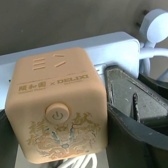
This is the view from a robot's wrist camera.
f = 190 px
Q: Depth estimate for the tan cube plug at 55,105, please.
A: approximately 9.8 centimeters
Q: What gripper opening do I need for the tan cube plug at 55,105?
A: approximately 5.5 centimeters
